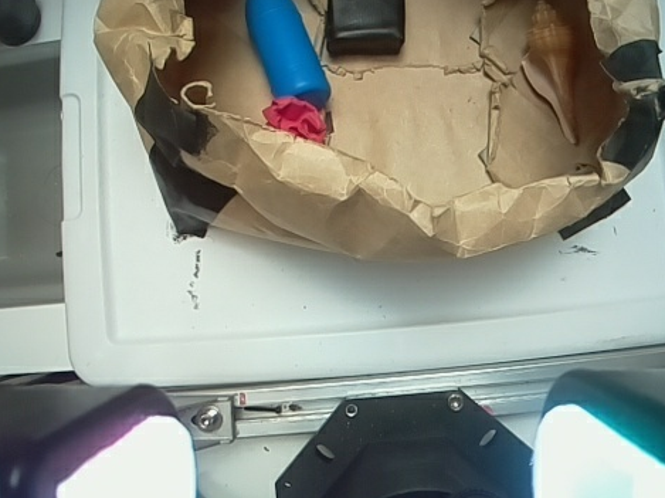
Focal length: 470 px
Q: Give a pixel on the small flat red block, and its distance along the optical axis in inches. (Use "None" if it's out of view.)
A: None
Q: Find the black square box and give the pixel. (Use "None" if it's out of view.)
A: (365, 13)
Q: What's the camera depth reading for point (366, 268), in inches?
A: 11.2 in
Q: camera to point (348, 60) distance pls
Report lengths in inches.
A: 11.2 in
